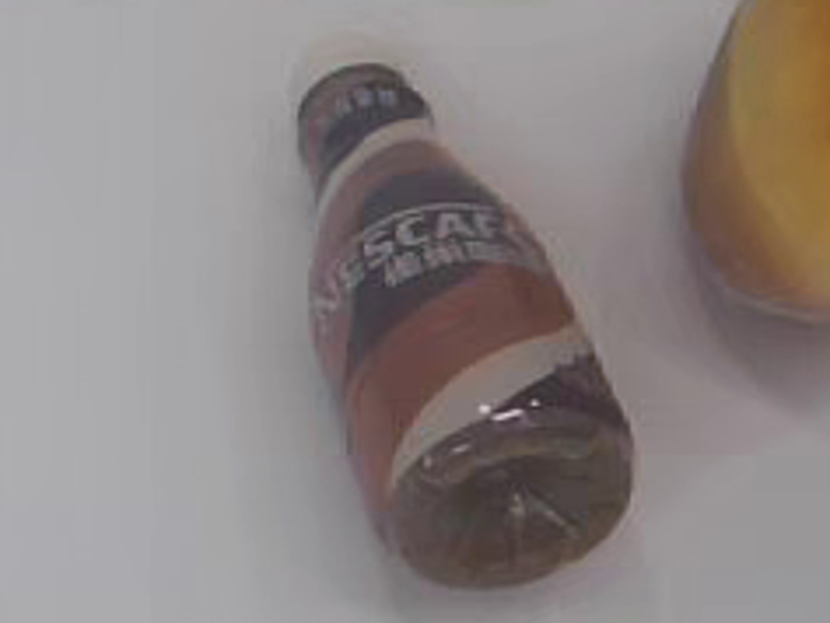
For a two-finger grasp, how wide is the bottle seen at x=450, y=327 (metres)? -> 0.056 metres
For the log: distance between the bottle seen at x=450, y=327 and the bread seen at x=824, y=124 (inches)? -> 4.1 inches
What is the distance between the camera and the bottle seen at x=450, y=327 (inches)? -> 14.4 inches
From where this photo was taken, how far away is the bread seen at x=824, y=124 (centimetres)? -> 39.5 centimetres
